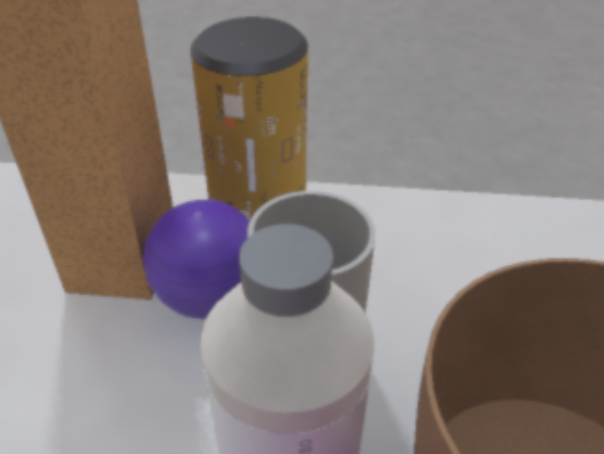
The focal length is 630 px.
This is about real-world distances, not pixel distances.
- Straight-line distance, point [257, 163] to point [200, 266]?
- About 82 mm.
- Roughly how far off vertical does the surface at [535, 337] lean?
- About 5°.
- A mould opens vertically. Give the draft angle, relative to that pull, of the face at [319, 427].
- About 0°.
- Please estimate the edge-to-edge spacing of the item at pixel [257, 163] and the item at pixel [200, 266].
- About 22 mm.
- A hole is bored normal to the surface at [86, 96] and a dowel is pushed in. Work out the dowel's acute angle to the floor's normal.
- About 90°.
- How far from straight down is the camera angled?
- About 49°.
